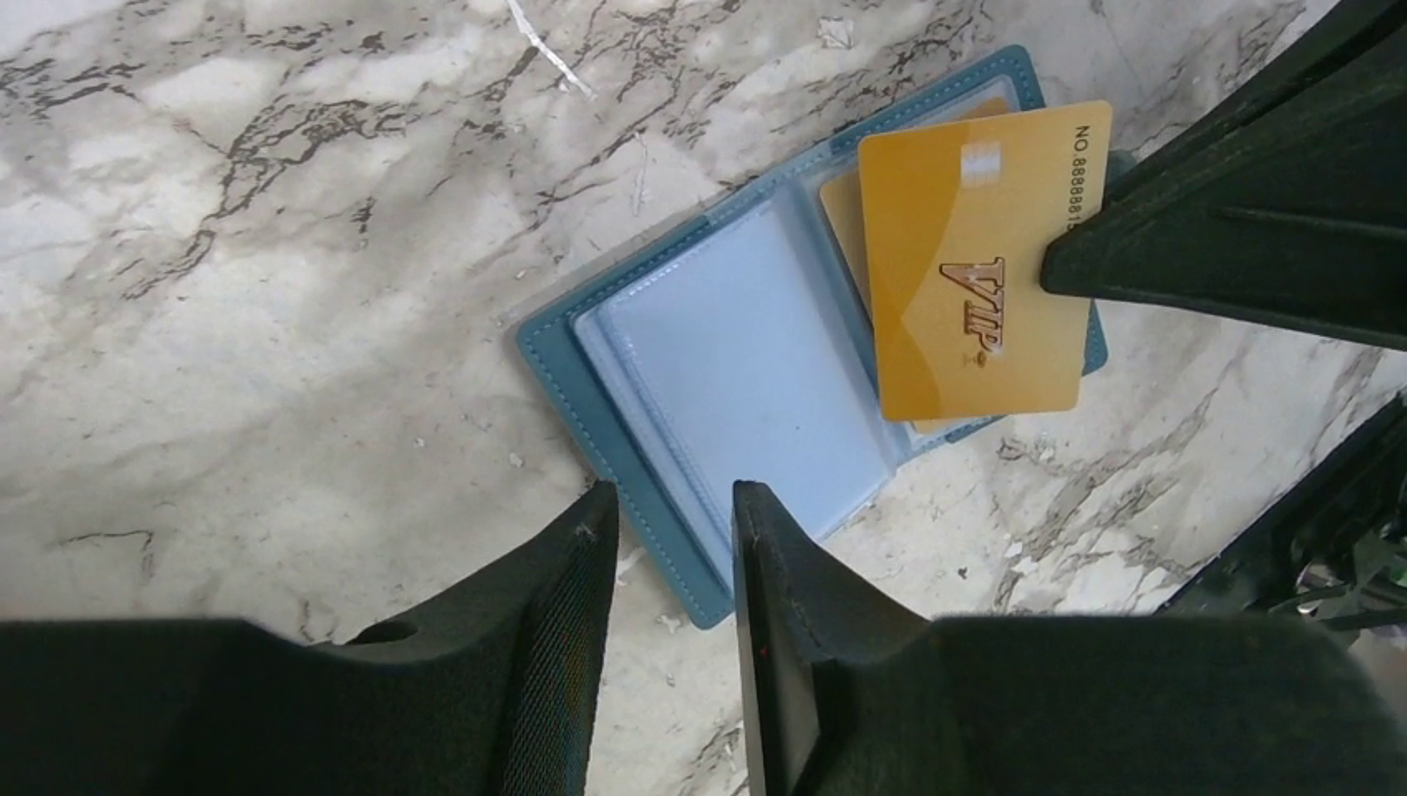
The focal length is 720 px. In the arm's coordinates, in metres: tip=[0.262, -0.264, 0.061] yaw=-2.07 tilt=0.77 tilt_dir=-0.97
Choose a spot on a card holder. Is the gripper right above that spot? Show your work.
Card holder: pixel (701, 355)
Going straight down, the gripper lands at: (616, 449)
Offset right in the picture ≈ 0.022 m
Offset up in the picture ≈ 0.024 m
Picture right, in the arm's axes = (cos(yaw), sin(yaw)) = (cos(-2.07), sin(-2.07)) = (-0.479, -0.878)
Picture up, in the arm's axes = (-sin(yaw), cos(yaw)) = (0.878, -0.479)
Move = offset right × picture right + offset up × picture up = 0.022 × (-0.479, -0.878) + 0.024 × (0.878, -0.479) = (0.011, -0.031) m
New position = tip + move = (0.262, -0.264) + (0.011, -0.031) = (0.273, -0.295) m
Length of the move = √(0.011² + (-0.031)²) = 0.033 m
Lined up (within 0.02 m)? 0.033 ≥ 0.02, so no
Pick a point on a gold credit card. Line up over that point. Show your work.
Gold credit card: pixel (979, 186)
Going straight down, the gripper lands at: (616, 449)
Offset right in the picture ≈ 0.077 m
Offset up in the picture ≈ 0.066 m
Picture right, in the arm's axes = (cos(yaw), sin(yaw)) = (cos(-2.07), sin(-2.07)) = (-0.479, -0.878)
Picture up, in the arm's axes = (-sin(yaw), cos(yaw)) = (0.878, -0.479)
Move = offset right × picture right + offset up × picture up = 0.077 × (-0.479, -0.878) + 0.066 × (0.878, -0.479) = (0.021, -0.099) m
New position = tip + move = (0.262, -0.264) + (0.021, -0.099) = (0.283, -0.363) m
Length of the move = √(0.021² + (-0.099)²) = 0.101 m
Lined up to begin with (within 0.02 m)? 0.101 ≥ 0.02, so no
